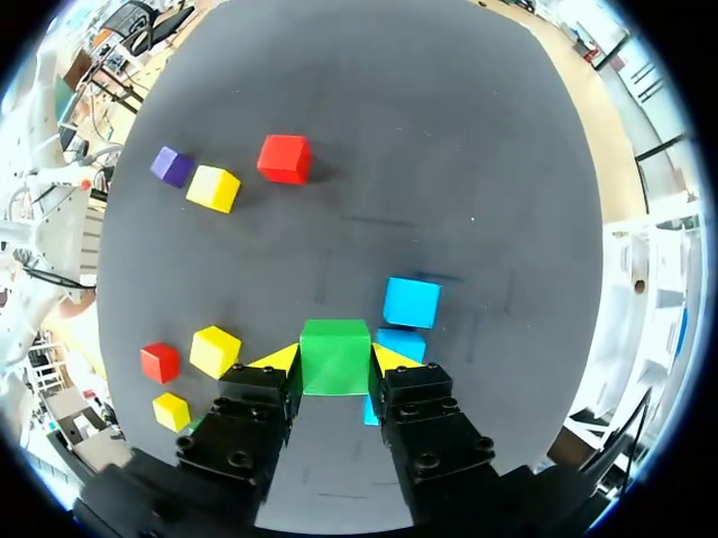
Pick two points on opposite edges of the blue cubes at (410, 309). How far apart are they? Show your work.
Physical size ≈ 3.1 cm
Endpoints: (408, 327), (415, 279)
Size in pixels = √((415 − 408)² + (327 − 279)²) = 49 px
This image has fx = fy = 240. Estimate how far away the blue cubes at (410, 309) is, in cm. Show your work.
Depth = focal length × physical size ÷ size in pixels = 240 × 3.1 ÷ 49 = 15.2 cm
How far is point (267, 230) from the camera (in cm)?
18.3
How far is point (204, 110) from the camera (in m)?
0.193
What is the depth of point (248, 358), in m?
0.180
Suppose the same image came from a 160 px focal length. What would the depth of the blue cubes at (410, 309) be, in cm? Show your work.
Depth = focal length × physical size ÷ size in pixels = 160 × 3.1 ÷ 49 = 10.1 cm
